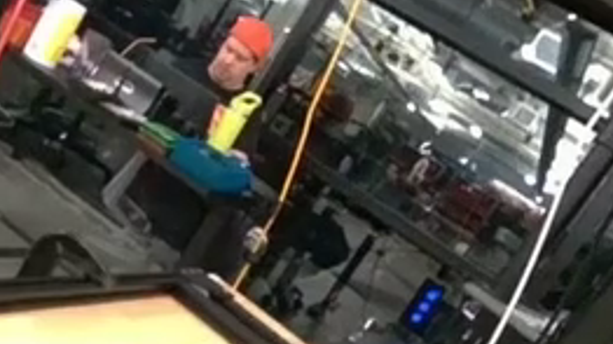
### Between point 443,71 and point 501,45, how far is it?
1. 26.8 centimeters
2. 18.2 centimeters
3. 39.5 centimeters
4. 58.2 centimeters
1. 26.8 centimeters

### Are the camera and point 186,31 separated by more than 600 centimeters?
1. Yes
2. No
2. No

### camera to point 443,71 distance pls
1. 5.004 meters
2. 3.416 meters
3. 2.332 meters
2. 3.416 meters

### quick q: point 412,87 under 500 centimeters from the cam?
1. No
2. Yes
2. Yes

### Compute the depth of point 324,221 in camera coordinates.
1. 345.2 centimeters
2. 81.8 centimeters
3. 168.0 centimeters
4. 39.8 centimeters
1. 345.2 centimeters

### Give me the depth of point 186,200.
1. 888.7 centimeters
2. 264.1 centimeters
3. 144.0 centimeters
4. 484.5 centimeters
2. 264.1 centimeters

